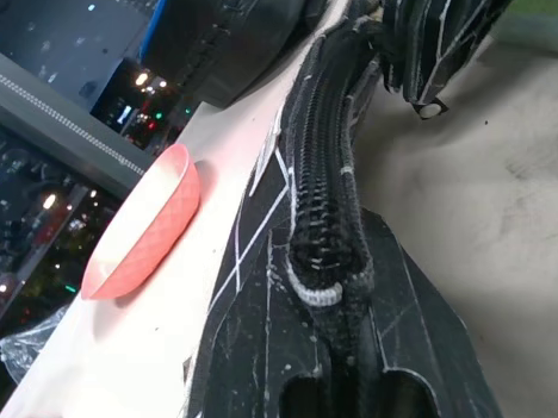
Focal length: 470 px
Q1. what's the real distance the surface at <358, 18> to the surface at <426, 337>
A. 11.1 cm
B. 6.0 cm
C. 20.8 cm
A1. A

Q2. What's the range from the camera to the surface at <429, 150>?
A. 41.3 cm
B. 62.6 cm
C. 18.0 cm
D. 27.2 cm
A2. C

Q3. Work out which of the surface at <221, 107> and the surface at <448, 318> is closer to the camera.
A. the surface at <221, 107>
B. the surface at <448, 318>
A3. B

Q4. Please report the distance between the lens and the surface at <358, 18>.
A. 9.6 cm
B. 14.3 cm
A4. B

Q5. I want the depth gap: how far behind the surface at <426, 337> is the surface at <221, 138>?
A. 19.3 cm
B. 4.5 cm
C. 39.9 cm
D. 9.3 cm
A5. C

